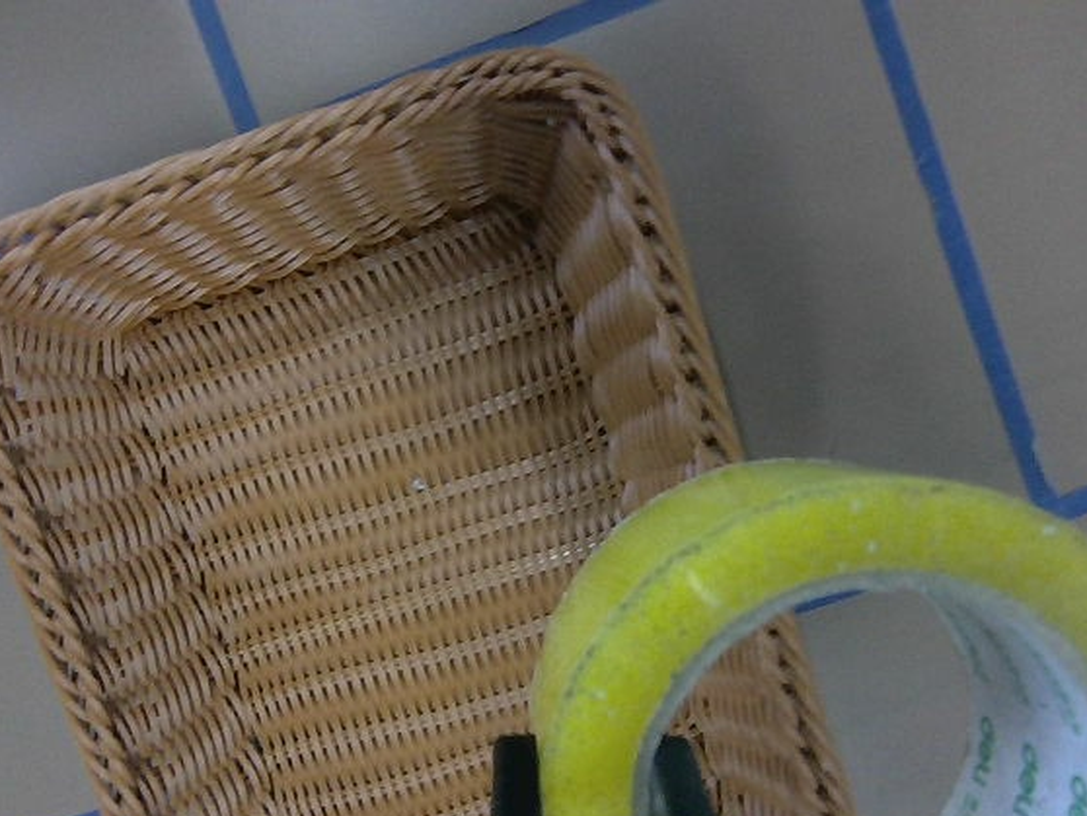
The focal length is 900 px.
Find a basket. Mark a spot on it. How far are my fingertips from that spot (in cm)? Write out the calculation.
Where the fingertips would meet: at (589, 794), depth ≈ 16.0 cm
Basket: at (8, 487), depth ≈ 28.9 cm
Forward = object depth − fingertip depth = 28.9 − 16.0 = 12.9 cm
Right of the fingertips ≈ -17.6 cm
Down from the fingertips ≈ -5.2 cm
Total distance = √(forward² + right² + down²) = √(12.9² + (-17.6)² + (-5.2)²) = 22.4 cm
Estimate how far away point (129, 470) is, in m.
0.337
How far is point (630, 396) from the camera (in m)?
0.307
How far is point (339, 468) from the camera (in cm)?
34.9
